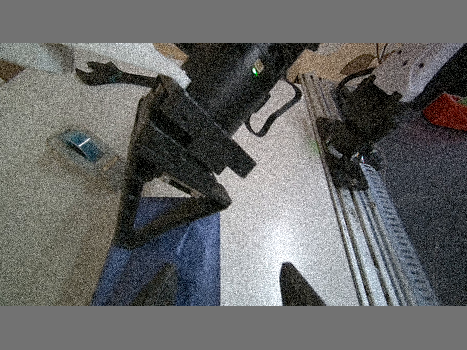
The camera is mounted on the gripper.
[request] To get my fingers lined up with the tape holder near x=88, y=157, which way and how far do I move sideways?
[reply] 21.2 cm left
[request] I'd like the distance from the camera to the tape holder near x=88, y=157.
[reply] 26.0 cm
